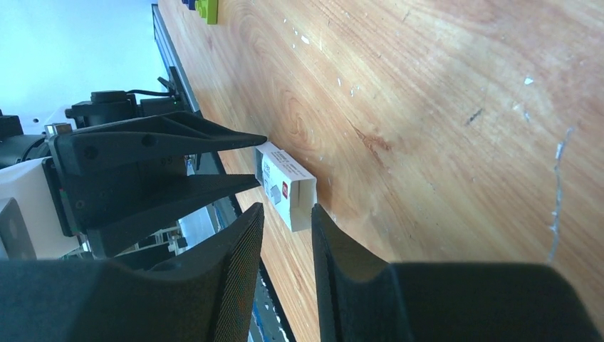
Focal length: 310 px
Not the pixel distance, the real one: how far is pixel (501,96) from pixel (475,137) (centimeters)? around 1.4 cm
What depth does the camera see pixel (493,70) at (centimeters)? around 8.7 cm
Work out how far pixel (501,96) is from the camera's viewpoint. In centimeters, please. around 8.6 cm
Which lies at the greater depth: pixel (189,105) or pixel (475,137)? pixel (189,105)
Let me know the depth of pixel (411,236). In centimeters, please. around 12.6 cm
